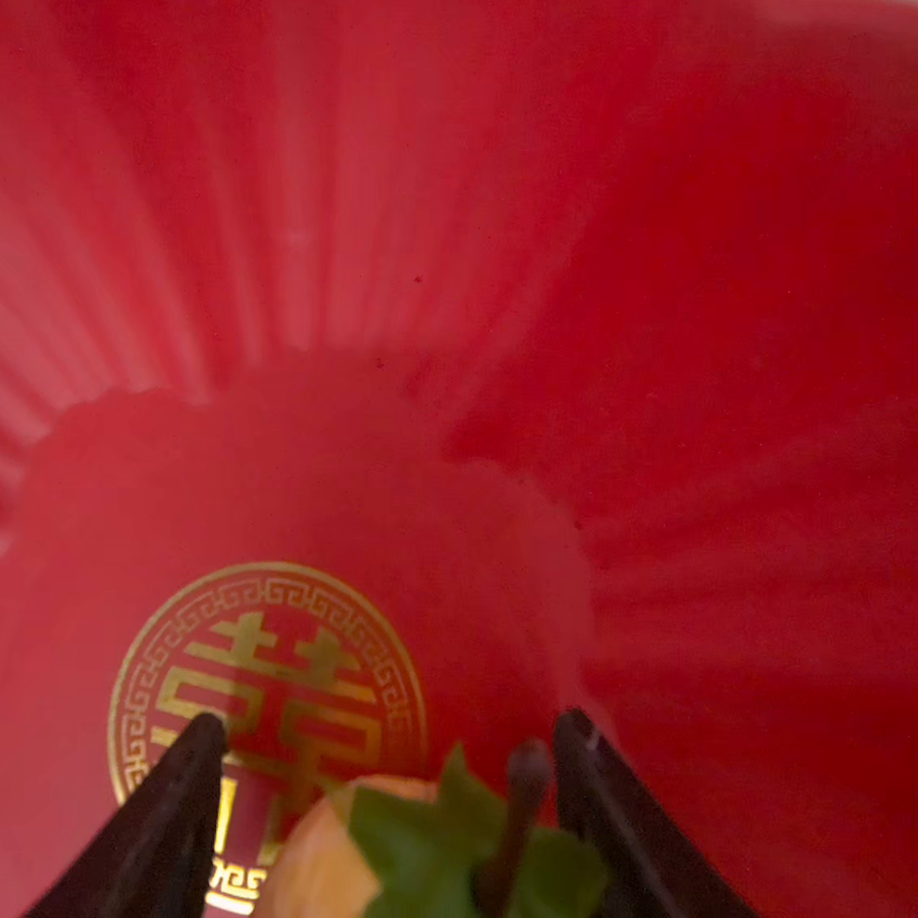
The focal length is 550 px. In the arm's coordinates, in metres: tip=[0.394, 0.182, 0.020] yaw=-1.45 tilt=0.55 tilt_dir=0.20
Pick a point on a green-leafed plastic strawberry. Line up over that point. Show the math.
Green-leafed plastic strawberry: pixel (322, 858)
Spot straight below the gripper: (379, 743)
Offset right in the picture ≈ -0.006 m
Offset up in the picture ≈ -0.002 m
Picture right, in the arm's axes = (cos(yaw), sin(yaw)) = (cos(-1.45), sin(-1.45)) = (0.121, -0.993)
Picture up, in the arm's axes = (-sin(yaw), cos(yaw)) = (0.993, 0.121)
Move = offset right · picture right + offset up · picture up = -0.006 · (0.121, -0.993) + (-0.002) · (0.993, 0.121) = (-0.003, 0.006) m
New position = tip + move = (0.394, 0.182) + (-0.003, 0.006) = (0.391, 0.188) m
Length of the move = √((-0.003)² + 0.006²) = 0.007 m
Already lined up (within 0.02 m)? 0.007 < 0.02, so yes
